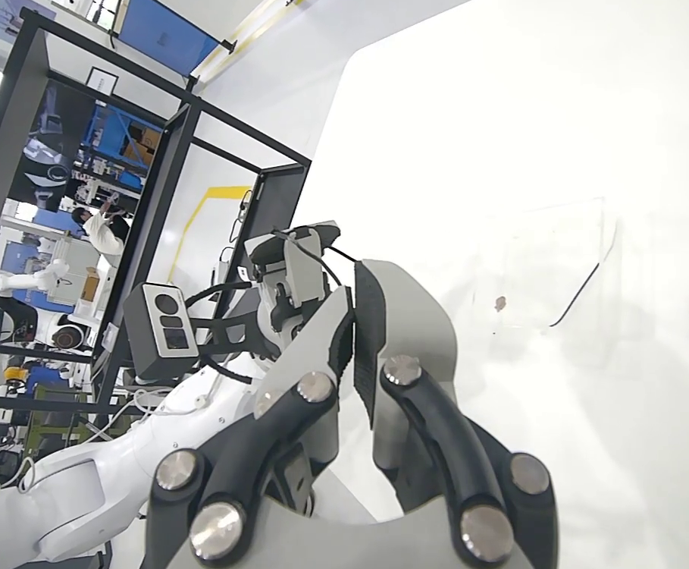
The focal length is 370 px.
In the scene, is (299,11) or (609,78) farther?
(299,11)

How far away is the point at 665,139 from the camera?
23.3cm

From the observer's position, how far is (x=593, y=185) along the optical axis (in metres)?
0.27

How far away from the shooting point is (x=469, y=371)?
12.68 inches

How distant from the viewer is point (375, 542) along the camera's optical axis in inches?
2.34

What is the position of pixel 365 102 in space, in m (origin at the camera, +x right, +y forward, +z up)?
(0.031, 0.559, 0.284)

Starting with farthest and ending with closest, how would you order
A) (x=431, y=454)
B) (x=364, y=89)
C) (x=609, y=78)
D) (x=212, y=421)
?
1. (x=364, y=89)
2. (x=212, y=421)
3. (x=609, y=78)
4. (x=431, y=454)

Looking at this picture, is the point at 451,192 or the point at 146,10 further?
the point at 146,10

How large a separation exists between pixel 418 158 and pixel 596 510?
372 mm

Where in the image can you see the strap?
(346,256)

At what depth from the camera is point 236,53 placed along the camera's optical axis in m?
3.50

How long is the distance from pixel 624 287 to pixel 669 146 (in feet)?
0.36

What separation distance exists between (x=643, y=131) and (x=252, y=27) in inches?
149.64

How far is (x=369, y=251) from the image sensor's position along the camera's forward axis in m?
0.47

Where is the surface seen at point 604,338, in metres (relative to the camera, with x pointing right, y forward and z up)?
(0.183, 0.244, -0.040)

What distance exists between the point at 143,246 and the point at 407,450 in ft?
3.15

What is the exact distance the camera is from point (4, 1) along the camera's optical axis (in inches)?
108.82

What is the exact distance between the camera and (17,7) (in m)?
2.85
